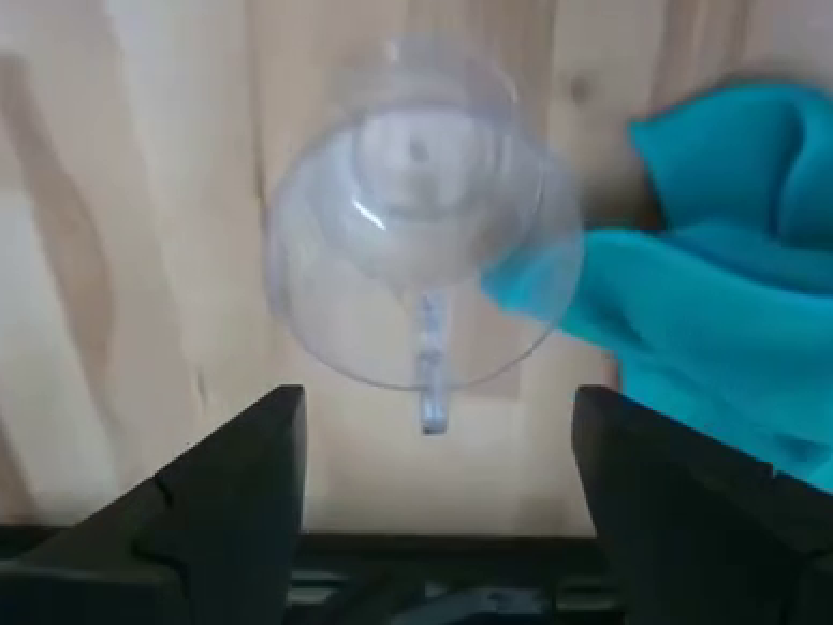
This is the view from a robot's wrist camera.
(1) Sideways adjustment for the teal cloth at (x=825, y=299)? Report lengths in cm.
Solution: Right 11.5 cm.
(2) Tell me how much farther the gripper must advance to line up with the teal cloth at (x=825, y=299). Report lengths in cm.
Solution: 9.2 cm.
